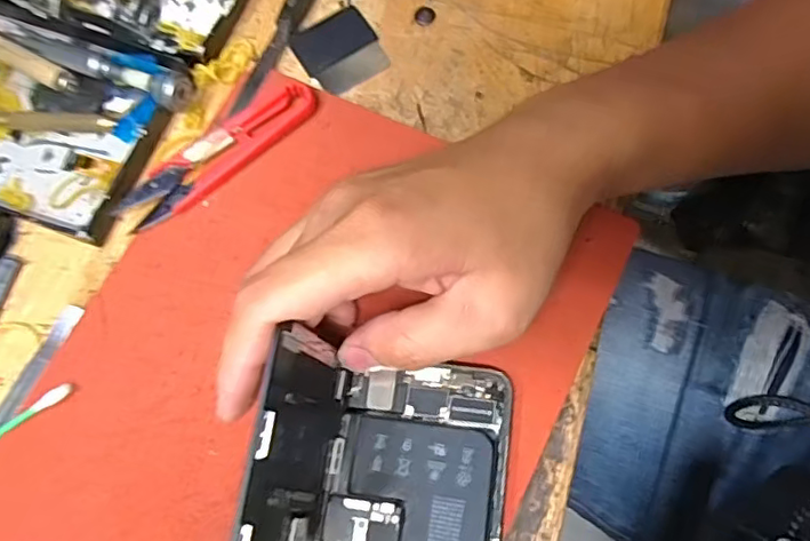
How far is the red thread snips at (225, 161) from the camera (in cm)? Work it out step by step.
Edge pixels: (132, 230), (316, 91)
Actual size ≈ 10.6 cm
Size in the image = √((316 - 132)² + (230 - 91)²) = 231 px
Focal length ≈ 650 px
Distance = focal length × actual size / size in the image = 650 × 10.6 / 231 = 29.8 cm
